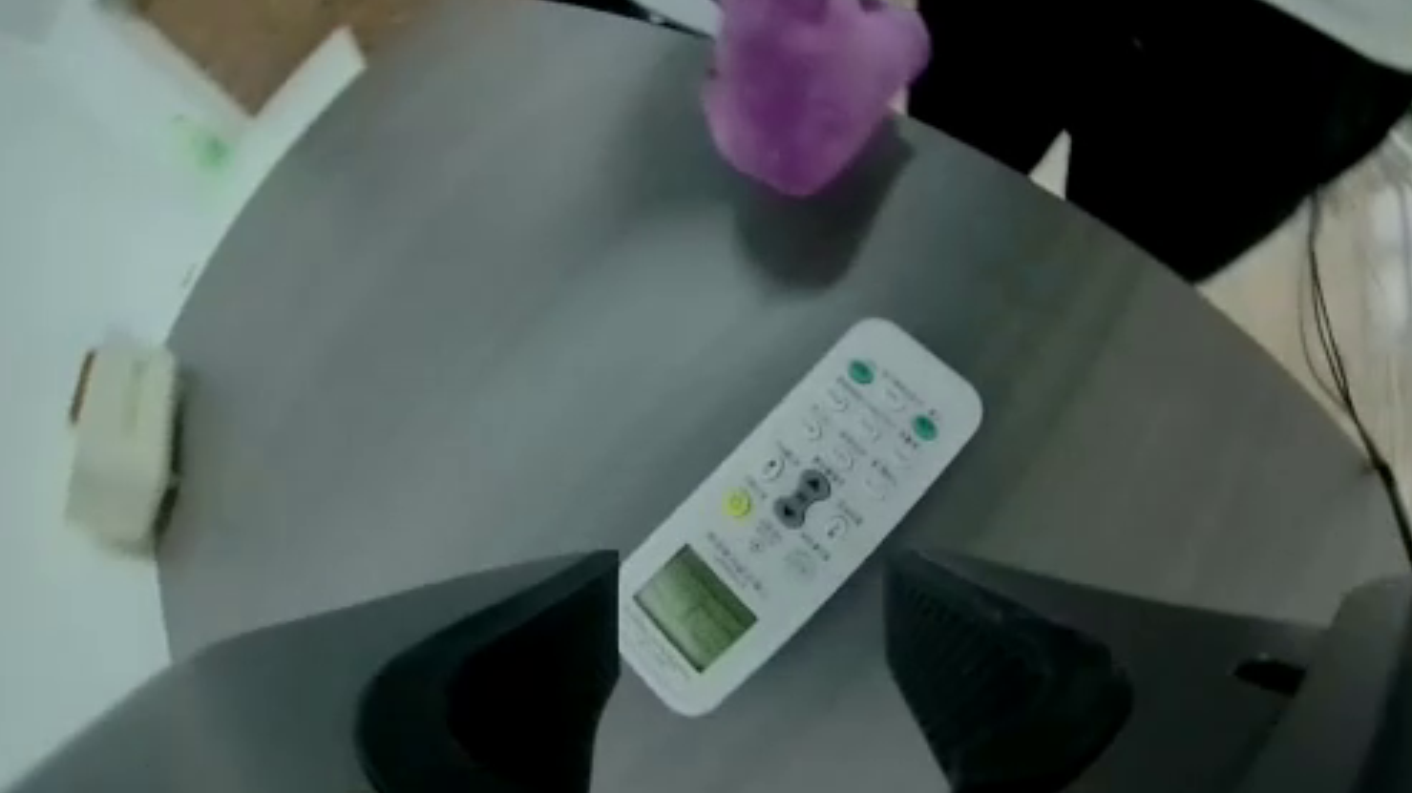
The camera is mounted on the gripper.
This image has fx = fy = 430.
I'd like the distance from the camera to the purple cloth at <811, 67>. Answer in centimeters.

I'd estimate 9.9 centimeters.

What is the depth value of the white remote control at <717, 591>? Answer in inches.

Approximately 4.6 inches.

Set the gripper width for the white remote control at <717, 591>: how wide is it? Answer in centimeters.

I'd put it at 4.8 centimeters.

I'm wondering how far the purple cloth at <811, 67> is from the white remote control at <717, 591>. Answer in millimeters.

Around 147 millimeters, point to point.

